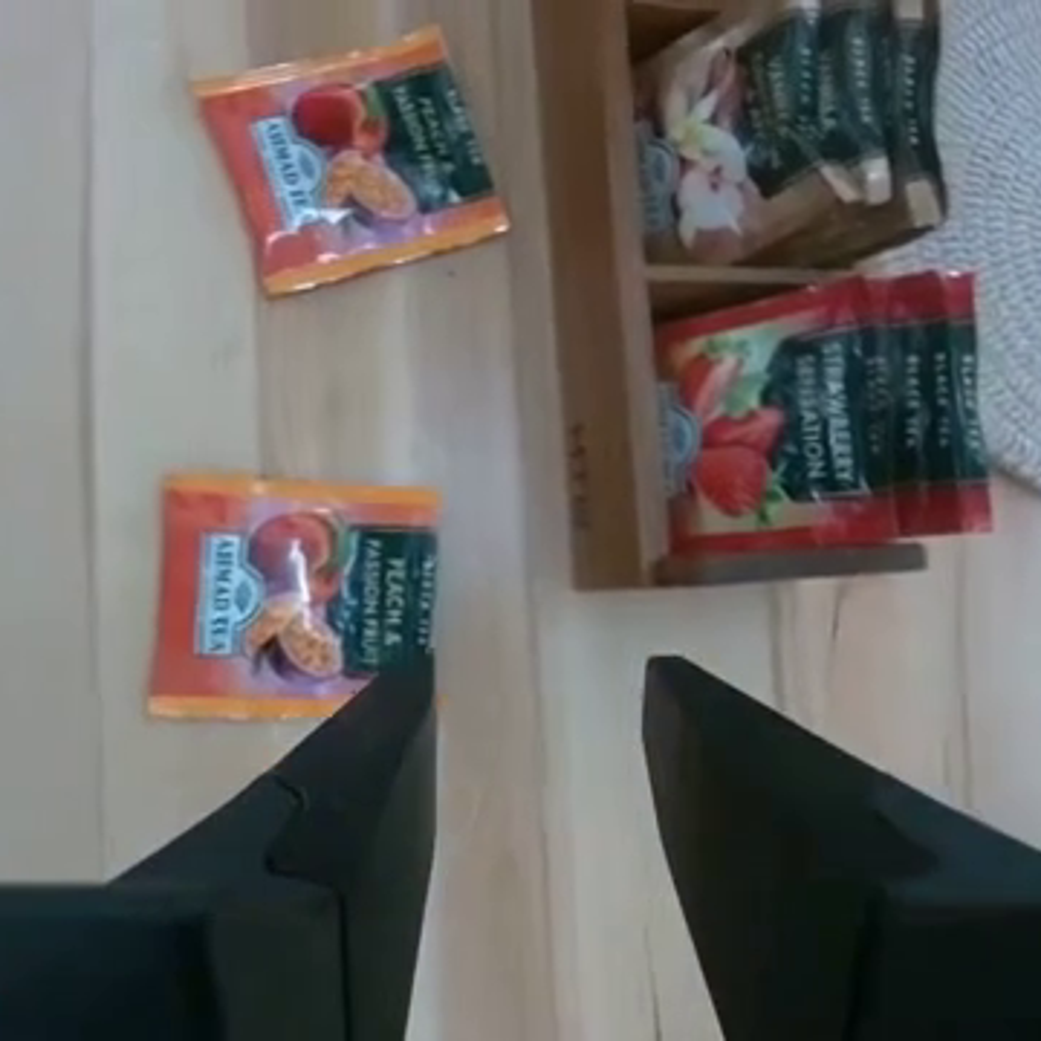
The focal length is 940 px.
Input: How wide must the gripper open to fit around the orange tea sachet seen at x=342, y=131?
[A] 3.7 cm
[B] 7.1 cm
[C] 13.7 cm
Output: B
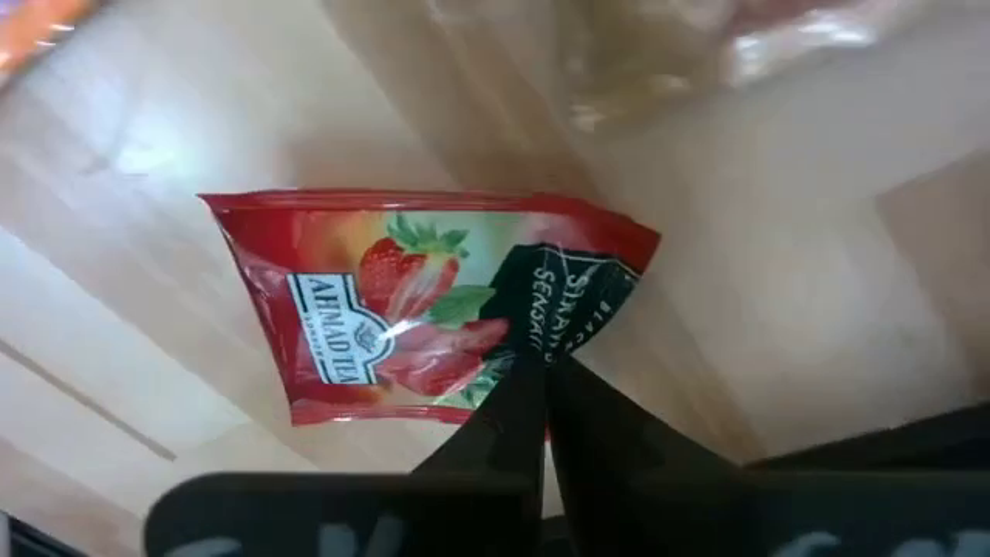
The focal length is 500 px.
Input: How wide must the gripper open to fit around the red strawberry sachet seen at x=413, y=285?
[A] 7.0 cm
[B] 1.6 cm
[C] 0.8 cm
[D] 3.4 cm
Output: A
